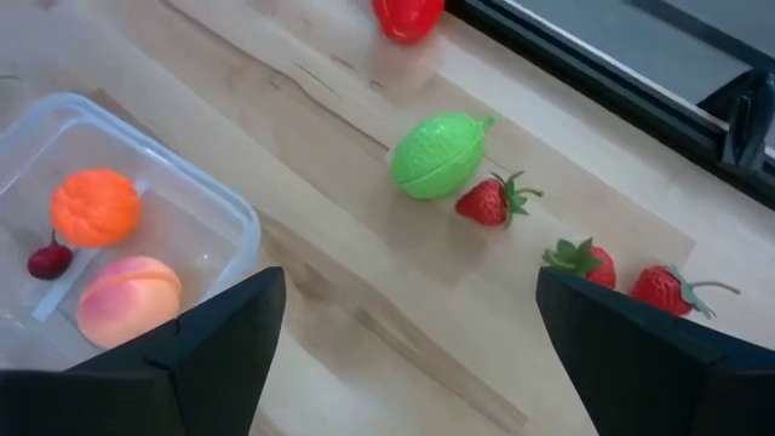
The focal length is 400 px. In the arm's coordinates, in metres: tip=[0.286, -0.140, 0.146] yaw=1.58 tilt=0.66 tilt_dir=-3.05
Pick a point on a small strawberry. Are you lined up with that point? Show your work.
Small strawberry: pixel (488, 205)
Where the gripper would land if lowered straight down: (417, 317)
Gap right in the picture ≈ 0.047 m
Gap up in the picture ≈ 0.069 m
Picture right, in the arm's axes = (cos(yaw), sin(yaw)) = (cos(1.58), sin(1.58)) = (-0.009, 1.000)
Picture up, in the arm's axes = (-sin(yaw), cos(yaw)) = (-1.000, -0.009)
Move = gap right × picture right + gap up × picture up = 0.047 × (-0.009, 1.000) + 0.069 × (-1.000, -0.009) = (-0.069, 0.046) m
Goal = tip + move = (0.286, -0.140) + (-0.069, 0.046) = (0.217, -0.094) m
Length of the move = √((-0.069)² + 0.046²) = 0.083 m
Lined up (within 0.02 m)? 0.083 ≥ 0.02, so no
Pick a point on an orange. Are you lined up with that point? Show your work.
Orange: pixel (95, 200)
Where the gripper would land if lowered straight down: (417, 317)
Gap right in the picture ≈ -0.203 m
Gap up in the picture ≈ 0.069 m
Picture right, in the arm's axes = (cos(yaw), sin(yaw)) = (cos(1.58), sin(1.58)) = (-0.009, 1.000)
Picture up, in the arm's axes = (-sin(yaw), cos(yaw)) = (-1.000, -0.009)
Move = gap right × picture right + gap up × picture up = -0.203 × (-0.009, 1.000) + 0.069 × (-1.000, -0.009) = (-0.067, -0.204) m
Goal = tip + move = (0.286, -0.140) + (-0.067, -0.204) = (0.219, -0.344) m
Length of the move = √((-0.067)² + (-0.204)²) = 0.215 m
Lined up (within 0.02 m)? 0.215 ≥ 0.02, so no
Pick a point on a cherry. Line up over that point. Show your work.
Cherry: pixel (50, 260)
Where the gripper would land if lowered straight down: (417, 317)
Gap right in the picture ≈ -0.244 m
Gap up in the picture ≈ 0.034 m
Picture right, in the arm's axes = (cos(yaw), sin(yaw)) = (cos(1.58), sin(1.58)) = (-0.009, 1.000)
Picture up, in the arm's axes = (-sin(yaw), cos(yaw)) = (-1.000, -0.009)
Move = gap right × picture right + gap up × picture up = -0.244 × (-0.009, 1.000) + 0.034 × (-1.000, -0.009) = (-0.032, -0.244) m
Goal = tip + move = (0.286, -0.140) + (-0.032, -0.244) = (0.254, -0.384) m
Length of the move = √((-0.032)² + (-0.244)²) = 0.246 m
Lined up to begin with (within 0.02 m)? 0.246 ≥ 0.02, so no
